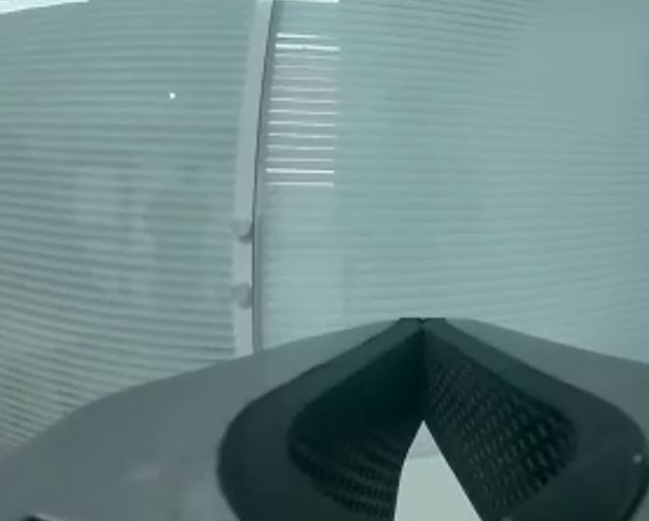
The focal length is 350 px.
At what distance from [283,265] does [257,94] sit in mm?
289

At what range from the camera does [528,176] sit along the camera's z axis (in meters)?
0.542

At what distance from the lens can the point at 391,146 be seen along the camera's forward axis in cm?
55.6

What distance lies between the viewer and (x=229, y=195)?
0.588 metres

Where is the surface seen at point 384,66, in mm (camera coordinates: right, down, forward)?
(93, -331, 538)

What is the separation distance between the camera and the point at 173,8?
0.553m

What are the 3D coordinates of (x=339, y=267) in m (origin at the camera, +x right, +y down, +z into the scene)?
(0.024, 0.012, 0.590)

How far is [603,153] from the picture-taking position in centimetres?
52.1

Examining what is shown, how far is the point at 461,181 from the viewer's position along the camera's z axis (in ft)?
1.819

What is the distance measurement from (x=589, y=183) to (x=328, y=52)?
21.77 inches

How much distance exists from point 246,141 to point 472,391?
0.564 metres

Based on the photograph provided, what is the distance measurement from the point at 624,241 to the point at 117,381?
0.987 meters

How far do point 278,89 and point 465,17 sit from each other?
380mm

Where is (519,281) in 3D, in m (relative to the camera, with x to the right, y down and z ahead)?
(0.333, 0.052, 0.568)

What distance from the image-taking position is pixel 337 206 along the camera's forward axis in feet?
1.894

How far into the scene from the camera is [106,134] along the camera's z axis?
0.596 meters

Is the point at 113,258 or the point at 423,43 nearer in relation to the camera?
the point at 423,43

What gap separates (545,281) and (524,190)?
172 millimetres

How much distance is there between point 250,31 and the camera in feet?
1.792
